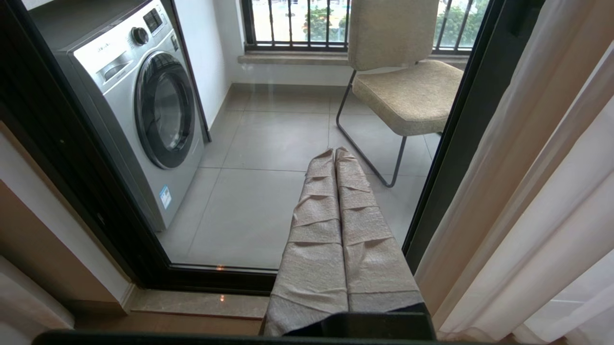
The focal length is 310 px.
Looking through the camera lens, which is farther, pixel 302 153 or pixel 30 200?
pixel 302 153

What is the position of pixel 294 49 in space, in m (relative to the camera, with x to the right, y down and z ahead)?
(-0.062, -0.718, 1.764)

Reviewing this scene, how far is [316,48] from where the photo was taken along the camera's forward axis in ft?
5.783

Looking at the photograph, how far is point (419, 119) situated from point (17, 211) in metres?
1.274

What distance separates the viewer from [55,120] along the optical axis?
2.283ft

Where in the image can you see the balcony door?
(460, 120)

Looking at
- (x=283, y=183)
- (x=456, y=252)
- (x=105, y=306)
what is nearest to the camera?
(x=456, y=252)

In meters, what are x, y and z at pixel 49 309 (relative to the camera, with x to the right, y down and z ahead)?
(-0.780, 0.411, 0.946)

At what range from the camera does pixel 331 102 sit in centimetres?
182.4

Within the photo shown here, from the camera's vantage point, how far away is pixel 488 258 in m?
0.564

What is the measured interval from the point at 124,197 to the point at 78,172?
130 mm

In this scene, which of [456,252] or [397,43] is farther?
[397,43]

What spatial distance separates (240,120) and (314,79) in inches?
19.39

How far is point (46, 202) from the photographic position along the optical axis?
2.495 feet

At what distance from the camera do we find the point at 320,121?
1.719 meters

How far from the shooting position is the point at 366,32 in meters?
1.401

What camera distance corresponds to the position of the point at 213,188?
1.436 meters

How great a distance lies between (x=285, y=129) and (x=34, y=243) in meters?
1.140
